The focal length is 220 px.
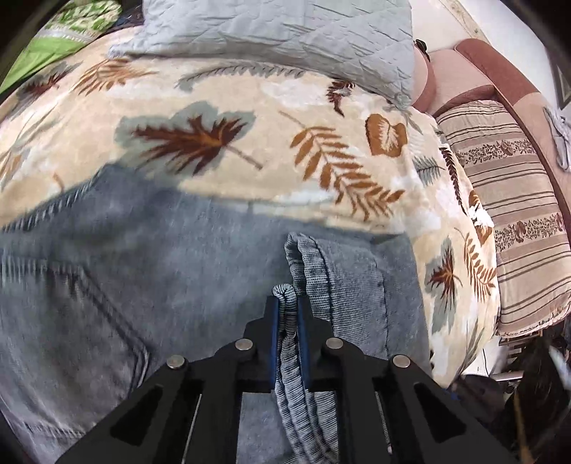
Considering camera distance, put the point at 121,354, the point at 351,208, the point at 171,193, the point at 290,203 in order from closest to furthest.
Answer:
the point at 121,354
the point at 171,193
the point at 290,203
the point at 351,208

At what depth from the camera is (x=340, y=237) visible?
0.593 feet

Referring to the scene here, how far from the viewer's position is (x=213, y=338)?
0.368 feet

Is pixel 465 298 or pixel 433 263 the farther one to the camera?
pixel 465 298

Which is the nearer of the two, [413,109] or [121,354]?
[121,354]

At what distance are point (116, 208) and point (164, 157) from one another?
0.238 ft

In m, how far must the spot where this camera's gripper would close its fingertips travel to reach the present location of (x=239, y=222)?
0.059

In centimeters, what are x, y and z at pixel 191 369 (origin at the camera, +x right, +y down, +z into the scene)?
(-3.4, 4.6, 6.7)

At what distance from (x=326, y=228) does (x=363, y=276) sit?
52 millimetres

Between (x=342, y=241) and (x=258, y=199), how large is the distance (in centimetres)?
7.7

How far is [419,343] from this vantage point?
0.165 m

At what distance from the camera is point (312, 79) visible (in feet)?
1.016

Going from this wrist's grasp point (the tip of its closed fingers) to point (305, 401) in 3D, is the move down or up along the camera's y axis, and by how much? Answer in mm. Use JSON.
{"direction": "down", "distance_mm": 67}

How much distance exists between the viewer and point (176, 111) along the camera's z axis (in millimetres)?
184

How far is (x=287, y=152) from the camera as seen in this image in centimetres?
21.7

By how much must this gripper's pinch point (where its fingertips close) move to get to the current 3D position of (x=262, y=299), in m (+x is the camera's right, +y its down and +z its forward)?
(-0.013, -0.002, 0.001)

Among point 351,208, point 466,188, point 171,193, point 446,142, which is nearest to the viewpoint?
point 171,193

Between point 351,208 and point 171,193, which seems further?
point 351,208

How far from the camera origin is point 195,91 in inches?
8.08

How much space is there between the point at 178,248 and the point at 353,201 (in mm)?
175

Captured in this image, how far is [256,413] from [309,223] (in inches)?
5.84

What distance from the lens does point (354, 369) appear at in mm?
64

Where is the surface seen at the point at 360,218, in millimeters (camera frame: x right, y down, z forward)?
(77, -28, 212)

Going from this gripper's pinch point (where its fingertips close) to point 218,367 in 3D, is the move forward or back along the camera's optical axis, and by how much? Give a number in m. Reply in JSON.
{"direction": "back", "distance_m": 0.064}

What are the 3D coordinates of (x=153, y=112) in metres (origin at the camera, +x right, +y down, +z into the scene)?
(-0.141, -0.144, 0.173)

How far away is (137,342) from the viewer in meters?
0.093

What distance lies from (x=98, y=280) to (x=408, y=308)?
23.5 cm
